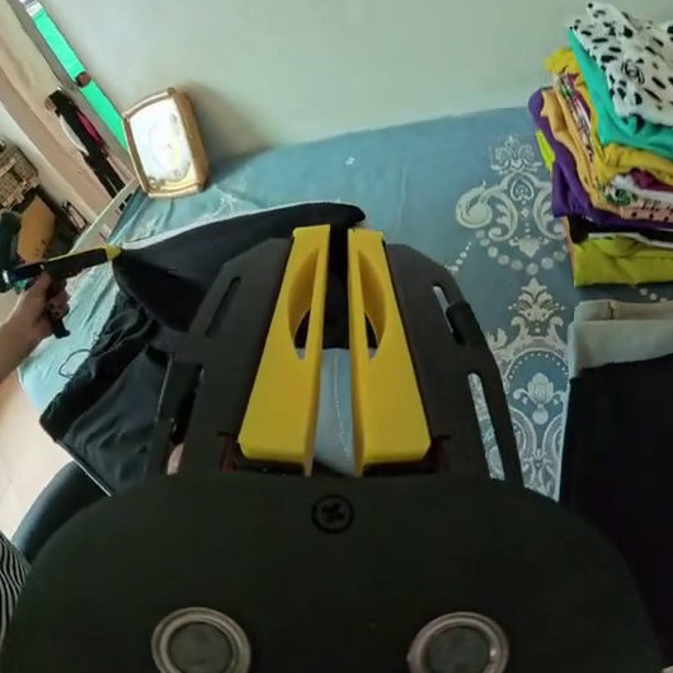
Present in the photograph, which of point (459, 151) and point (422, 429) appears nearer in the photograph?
point (422, 429)

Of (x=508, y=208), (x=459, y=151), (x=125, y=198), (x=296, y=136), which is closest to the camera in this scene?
(x=508, y=208)

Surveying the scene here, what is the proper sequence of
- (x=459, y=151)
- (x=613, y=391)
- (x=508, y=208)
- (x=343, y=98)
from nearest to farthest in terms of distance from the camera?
(x=613, y=391)
(x=508, y=208)
(x=459, y=151)
(x=343, y=98)

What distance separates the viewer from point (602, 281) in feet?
1.141

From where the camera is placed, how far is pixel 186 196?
973mm

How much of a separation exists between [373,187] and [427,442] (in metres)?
0.646

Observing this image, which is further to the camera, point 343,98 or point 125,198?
point 125,198

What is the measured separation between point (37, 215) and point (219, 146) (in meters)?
1.689

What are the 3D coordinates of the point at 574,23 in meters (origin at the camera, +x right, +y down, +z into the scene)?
(0.352, -0.412, 0.298)

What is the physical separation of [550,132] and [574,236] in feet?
0.542

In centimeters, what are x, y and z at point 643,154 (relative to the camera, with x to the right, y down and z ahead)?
(30.1, -15.1, 23.4)

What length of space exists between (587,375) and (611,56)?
35.3cm

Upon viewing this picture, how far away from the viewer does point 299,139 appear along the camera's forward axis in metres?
0.849

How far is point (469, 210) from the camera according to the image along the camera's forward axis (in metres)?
0.517

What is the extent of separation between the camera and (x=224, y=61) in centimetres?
68.1

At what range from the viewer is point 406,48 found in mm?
546

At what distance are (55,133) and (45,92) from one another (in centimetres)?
59.8

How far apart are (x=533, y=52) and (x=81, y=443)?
116.6 cm

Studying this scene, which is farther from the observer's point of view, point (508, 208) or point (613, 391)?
point (508, 208)

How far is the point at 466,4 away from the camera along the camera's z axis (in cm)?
42.8

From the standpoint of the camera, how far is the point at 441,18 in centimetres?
46.8

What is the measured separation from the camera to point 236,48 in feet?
2.099

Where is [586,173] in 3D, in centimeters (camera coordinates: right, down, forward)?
(28.7, -16.6, 31.3)
